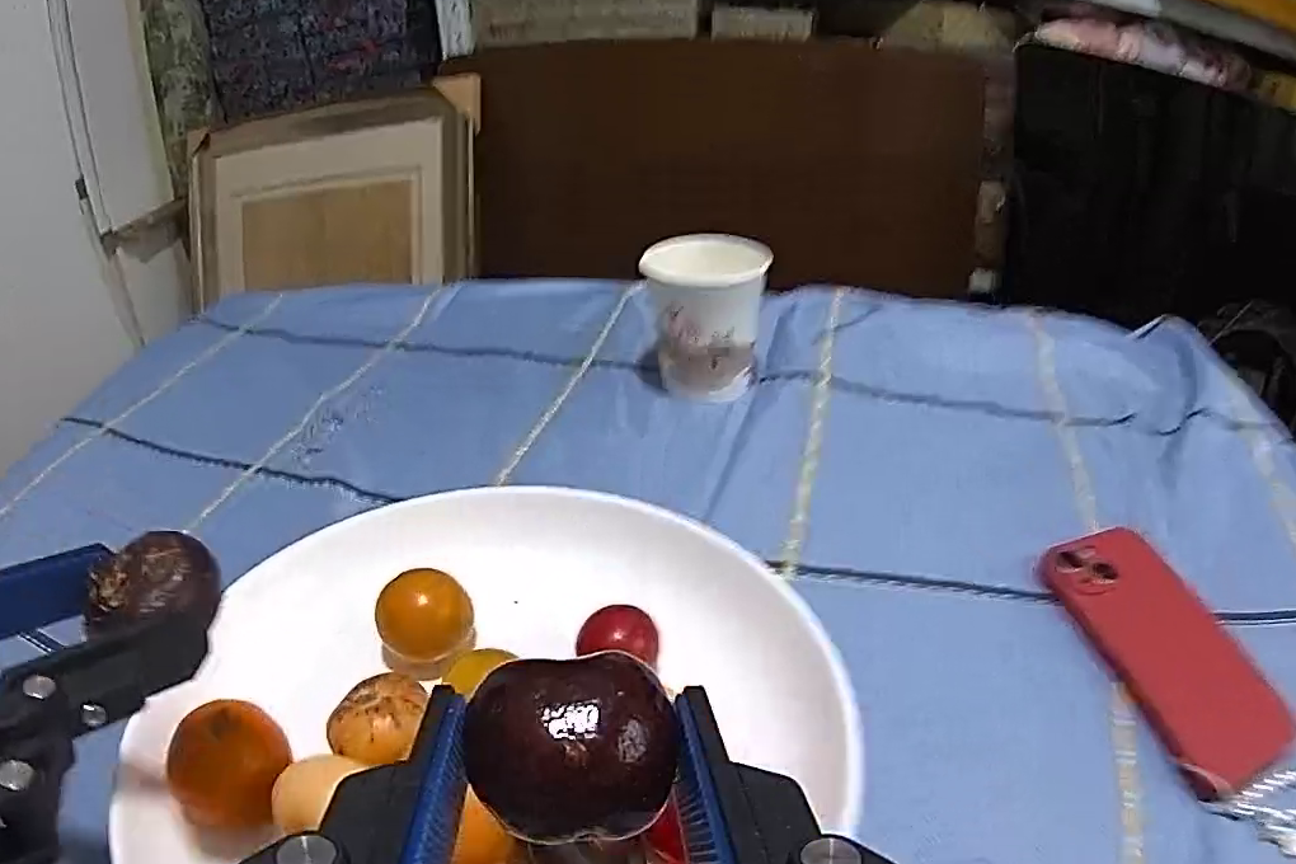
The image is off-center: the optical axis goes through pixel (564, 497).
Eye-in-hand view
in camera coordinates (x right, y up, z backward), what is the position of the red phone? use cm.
(26.6, -8.7, -22.6)
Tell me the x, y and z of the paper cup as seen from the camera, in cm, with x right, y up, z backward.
(7.1, 12.5, -40.4)
